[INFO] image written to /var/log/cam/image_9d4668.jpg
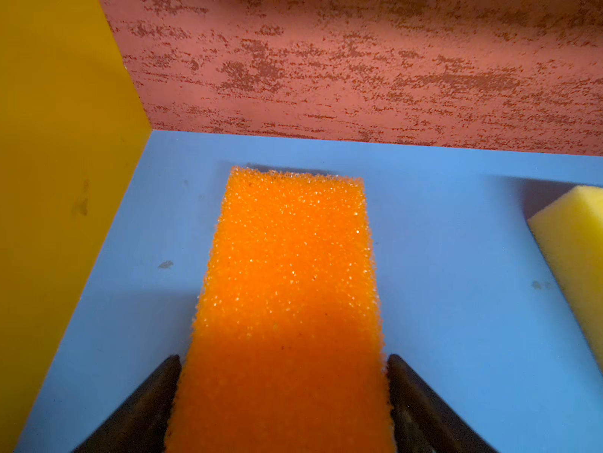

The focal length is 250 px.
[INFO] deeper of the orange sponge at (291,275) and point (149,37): point (149,37)
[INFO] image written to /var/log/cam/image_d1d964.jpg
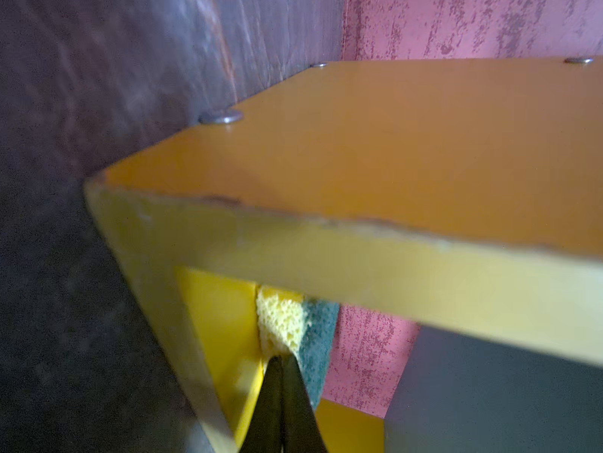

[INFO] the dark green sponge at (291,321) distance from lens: 3.5 in
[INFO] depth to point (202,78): 2.4 in
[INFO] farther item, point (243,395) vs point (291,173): point (243,395)
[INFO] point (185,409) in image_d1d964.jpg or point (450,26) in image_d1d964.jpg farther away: point (450,26) in image_d1d964.jpg
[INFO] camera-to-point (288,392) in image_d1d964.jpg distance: 2.9 in
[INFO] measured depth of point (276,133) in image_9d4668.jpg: 13.4 in
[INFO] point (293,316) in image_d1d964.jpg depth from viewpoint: 3.4 in
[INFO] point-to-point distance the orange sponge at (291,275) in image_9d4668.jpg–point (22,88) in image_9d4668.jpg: 4.3 in
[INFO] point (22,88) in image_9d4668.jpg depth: 3.0 in
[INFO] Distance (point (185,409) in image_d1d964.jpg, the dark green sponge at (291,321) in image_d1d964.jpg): 1.6 in
